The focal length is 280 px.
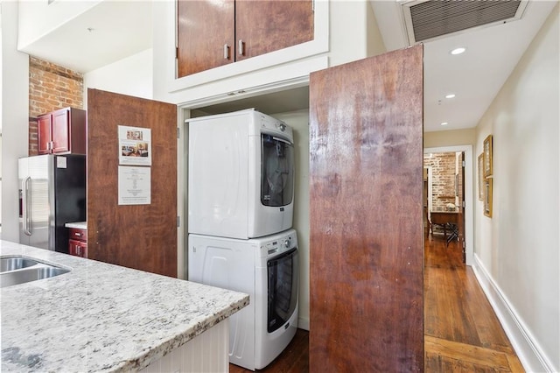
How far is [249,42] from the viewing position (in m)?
1.94

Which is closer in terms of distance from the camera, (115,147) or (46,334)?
(46,334)

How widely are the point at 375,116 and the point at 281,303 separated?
5.17ft

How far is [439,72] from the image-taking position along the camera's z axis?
9.47 ft

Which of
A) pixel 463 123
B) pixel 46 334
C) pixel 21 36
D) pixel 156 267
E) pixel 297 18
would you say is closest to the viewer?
pixel 46 334

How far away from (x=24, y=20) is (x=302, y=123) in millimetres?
3750

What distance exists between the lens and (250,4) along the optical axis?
6.33 feet

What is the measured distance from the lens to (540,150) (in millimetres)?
2016

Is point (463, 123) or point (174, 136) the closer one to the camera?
point (174, 136)

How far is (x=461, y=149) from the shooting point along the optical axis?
5113 millimetres

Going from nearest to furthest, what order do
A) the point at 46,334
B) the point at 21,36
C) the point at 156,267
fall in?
the point at 46,334, the point at 156,267, the point at 21,36

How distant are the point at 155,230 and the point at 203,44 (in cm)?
149

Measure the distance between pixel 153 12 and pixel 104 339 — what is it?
263 centimetres

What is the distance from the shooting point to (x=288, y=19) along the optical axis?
5.85ft

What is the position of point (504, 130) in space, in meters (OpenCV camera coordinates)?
(2.44, -0.60, 3.04)

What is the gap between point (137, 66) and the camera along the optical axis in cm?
362

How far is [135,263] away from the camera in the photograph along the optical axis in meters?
2.04

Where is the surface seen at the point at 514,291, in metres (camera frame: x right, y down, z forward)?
(2.18, 0.97, 2.60)

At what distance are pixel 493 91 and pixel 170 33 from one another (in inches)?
144

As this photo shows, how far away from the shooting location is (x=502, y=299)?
2.88 meters

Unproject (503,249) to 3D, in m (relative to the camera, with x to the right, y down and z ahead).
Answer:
(2.41, 0.68, 3.01)

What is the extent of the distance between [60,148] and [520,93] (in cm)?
488

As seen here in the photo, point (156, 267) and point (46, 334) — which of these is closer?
point (46, 334)
